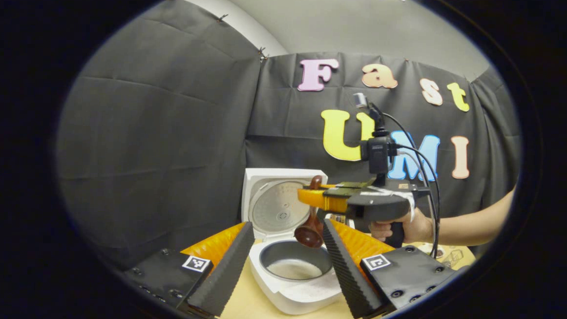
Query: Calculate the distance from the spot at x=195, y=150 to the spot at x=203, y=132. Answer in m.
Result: 0.122
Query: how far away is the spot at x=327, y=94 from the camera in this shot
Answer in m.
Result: 0.947
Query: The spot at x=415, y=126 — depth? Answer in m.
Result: 0.705
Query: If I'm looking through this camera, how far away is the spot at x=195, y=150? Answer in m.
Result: 0.715
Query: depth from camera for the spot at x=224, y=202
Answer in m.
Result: 0.893
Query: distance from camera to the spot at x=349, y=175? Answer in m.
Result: 0.865
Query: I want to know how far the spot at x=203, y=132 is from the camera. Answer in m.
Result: 0.753
